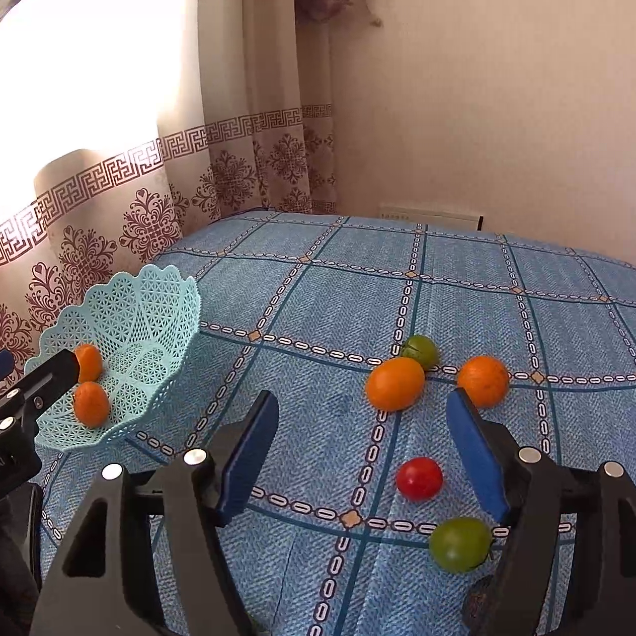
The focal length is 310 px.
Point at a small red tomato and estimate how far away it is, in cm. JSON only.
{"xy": [419, 478], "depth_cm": 15.7}
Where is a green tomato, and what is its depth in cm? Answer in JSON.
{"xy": [459, 541], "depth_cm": 12.3}
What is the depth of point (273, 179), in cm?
77.7
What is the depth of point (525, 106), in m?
0.796
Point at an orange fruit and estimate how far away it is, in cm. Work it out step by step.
Pixel: (394, 385)
Edges: (368, 398), (423, 370)
Span in pixels = √((423 − 368)² + (398 − 370)²) = 62 px
True span ≈ 4.3 cm
Depth = focal length × true span / span in pixels = 310 × 4.3 / 62 = 21.5 cm
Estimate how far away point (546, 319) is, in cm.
28.4
